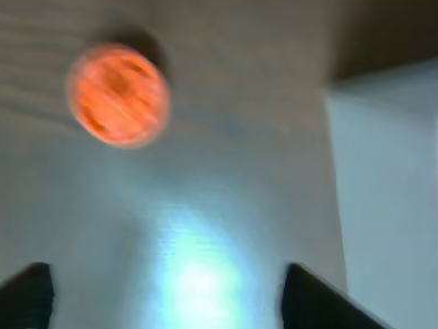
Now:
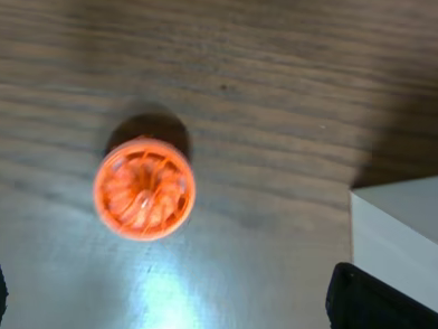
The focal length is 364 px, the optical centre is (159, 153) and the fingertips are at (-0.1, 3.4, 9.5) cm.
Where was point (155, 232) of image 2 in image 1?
[135, 138]
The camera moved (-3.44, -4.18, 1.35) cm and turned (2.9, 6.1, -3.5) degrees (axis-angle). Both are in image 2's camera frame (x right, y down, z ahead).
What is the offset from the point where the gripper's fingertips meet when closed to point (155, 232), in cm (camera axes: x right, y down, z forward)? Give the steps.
In image 1: (135, 138)
Lens distortion: small
Corrected for the turn = (135, 138) rotated by (-2.9, -6.1, 3.5) degrees = (96, 154)
Parallax in y = 154 − 232 = -78 px
Pixels from centre = 154 − 153 = 1 px
Depth = (focal length × move down − pixels from centre × move ahead) / parallax = (364 × (-4.18) − 1 × 1.35) / (-78) = (-1521.52 − 1.35) / (-78) = -1522.87 / (-78) = 19.5 cm
Right of the camera = (x − centre x) × depth / focal length = (155 − 159) × 19.5 / 364 = -0.2 cm
Down from the camera = (y − centre y) × depth / focal length = (232 − 153) × 19.5 / 364 = 4.2 cm
From the fingertips = (right, down, depth) − fingertips = (-0.2, 4.2, 19.5) − (-0.1, 3.4, 9.5) = (-0.1, 0.8, 10.0) cm
If I closed now, would that point be between the fingertips? no
